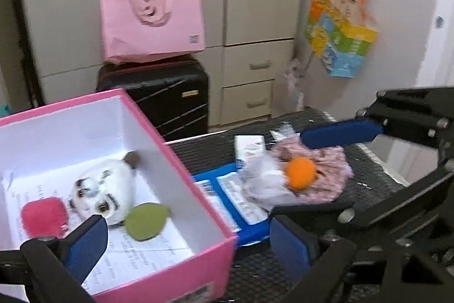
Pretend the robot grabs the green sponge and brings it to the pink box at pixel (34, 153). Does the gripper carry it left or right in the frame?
Left
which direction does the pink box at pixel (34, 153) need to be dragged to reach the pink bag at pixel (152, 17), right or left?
Right
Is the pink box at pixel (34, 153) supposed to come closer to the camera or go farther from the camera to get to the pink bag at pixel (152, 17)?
Farther
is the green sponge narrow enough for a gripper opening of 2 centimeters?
No
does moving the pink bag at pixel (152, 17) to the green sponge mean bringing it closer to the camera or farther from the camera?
Closer
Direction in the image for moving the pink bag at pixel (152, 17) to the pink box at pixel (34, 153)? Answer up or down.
Down
